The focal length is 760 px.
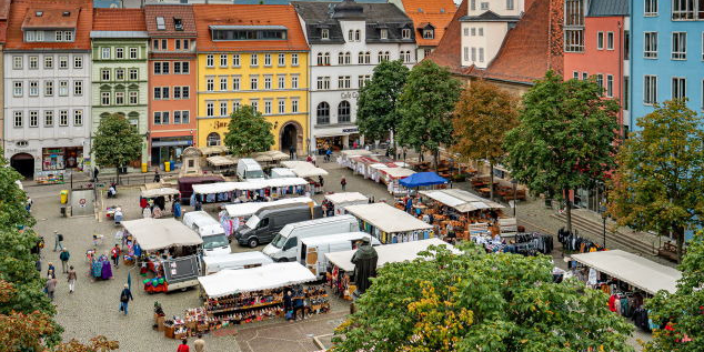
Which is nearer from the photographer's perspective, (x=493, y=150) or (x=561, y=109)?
(x=561, y=109)

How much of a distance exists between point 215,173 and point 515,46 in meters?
26.8

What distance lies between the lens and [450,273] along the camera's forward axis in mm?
16495

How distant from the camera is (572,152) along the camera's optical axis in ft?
126

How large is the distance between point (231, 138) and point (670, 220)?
37298 millimetres

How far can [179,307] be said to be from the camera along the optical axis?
31.1m

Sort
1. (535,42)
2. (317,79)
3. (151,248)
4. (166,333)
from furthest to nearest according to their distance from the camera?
(317,79), (535,42), (151,248), (166,333)

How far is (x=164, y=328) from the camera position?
27.9m

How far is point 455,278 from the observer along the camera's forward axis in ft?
53.4

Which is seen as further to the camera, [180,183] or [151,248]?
[180,183]

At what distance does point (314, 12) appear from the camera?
76526 millimetres

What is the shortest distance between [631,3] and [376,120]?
27.3 m

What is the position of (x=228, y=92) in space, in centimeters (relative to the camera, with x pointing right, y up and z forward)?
(-1157, 778, 7057)

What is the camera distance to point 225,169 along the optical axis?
211 feet

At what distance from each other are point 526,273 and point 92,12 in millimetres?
59921

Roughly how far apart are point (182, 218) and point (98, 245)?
730cm

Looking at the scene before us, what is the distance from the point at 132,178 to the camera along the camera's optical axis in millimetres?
62900

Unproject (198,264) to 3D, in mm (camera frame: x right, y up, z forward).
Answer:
(-6932, -4003, 34104)

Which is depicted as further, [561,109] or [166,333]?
[561,109]

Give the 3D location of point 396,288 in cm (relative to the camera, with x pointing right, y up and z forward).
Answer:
(97, -243, 1648)

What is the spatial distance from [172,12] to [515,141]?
39.2 meters

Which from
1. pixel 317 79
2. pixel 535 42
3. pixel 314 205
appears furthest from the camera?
pixel 317 79

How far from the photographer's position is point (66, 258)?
35.8 meters
